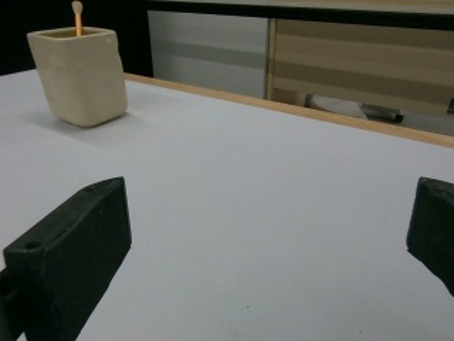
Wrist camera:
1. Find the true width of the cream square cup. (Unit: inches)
about 4 inches
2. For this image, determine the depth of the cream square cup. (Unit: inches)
about 14 inches
